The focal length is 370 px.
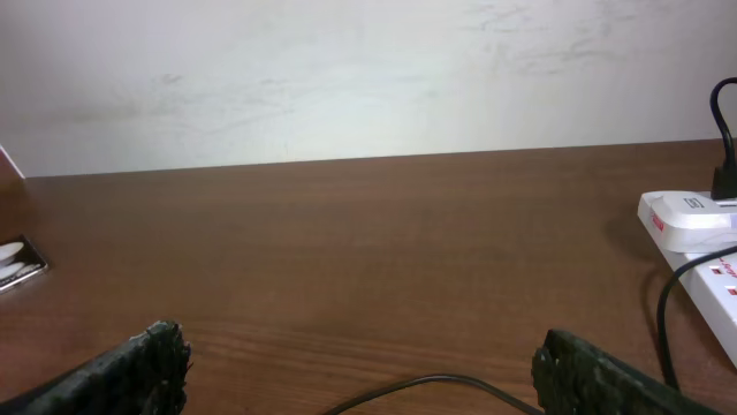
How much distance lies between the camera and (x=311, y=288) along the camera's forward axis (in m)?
0.38

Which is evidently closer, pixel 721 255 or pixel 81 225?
pixel 721 255

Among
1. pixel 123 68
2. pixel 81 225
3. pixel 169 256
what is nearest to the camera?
pixel 169 256

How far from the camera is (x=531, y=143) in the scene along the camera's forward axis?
1.889 ft

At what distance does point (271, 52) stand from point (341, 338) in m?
0.47

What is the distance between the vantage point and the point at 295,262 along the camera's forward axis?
16.52 inches

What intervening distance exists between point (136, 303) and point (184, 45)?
1.441ft

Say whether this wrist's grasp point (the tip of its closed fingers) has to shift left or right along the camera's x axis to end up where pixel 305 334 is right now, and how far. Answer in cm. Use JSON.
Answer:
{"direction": "left", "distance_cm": 5.1}

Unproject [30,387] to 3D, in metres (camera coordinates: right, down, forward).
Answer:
(-0.289, 0.157, 0.321)

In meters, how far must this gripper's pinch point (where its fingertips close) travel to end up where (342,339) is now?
0.23

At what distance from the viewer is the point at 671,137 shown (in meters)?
0.53

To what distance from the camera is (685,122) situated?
0.51m

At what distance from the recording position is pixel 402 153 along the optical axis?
0.63m

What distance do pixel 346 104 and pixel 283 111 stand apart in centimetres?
11.3

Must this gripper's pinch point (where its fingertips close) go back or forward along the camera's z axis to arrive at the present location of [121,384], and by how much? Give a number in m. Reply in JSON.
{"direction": "back", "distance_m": 0.024}

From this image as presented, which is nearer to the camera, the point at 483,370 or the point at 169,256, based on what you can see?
the point at 483,370

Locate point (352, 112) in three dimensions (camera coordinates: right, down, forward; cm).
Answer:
(-2.0, -15.4, 61.6)

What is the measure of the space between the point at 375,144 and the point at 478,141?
16.7cm

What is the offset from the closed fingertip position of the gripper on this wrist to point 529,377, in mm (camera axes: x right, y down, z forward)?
(114, 84, 163)

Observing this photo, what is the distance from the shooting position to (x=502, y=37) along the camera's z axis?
0.51 metres

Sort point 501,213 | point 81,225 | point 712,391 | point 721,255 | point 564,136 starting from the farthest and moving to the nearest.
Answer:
point 81,225
point 564,136
point 501,213
point 721,255
point 712,391

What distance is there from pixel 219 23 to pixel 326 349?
1.759 ft

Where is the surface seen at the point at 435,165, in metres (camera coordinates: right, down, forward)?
(0.110, -0.063, 0.581)

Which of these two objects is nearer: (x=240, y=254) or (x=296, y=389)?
(x=296, y=389)

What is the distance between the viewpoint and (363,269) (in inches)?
15.37

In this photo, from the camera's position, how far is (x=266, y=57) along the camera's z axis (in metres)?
0.60

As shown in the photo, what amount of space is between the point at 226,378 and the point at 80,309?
0.761 feet
